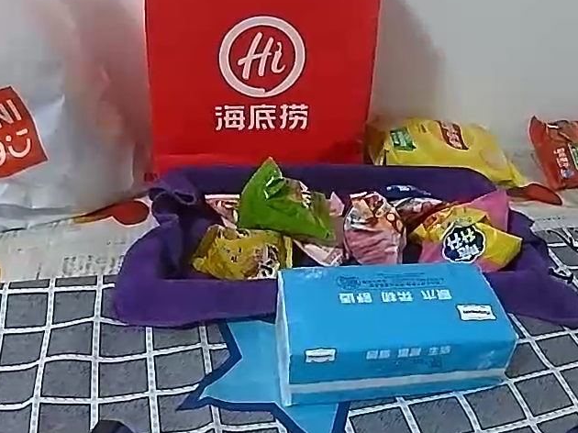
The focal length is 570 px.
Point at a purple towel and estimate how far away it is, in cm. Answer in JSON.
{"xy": [157, 292], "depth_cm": 40.6}
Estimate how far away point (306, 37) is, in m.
0.51
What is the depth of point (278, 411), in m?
0.37
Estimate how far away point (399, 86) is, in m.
0.68
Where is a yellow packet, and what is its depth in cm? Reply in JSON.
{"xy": [416, 142], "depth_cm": 64.2}
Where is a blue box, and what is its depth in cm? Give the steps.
Location: (356, 329)
Endpoints: (276, 337), (512, 326)
Size in pixels = √((512 − 276)² + (337 − 326)²) = 236 px
True size ≈ 15.8 cm
Depth = focal length × true size / size in pixels = 570 × 15.8 / 236 = 38.2 cm
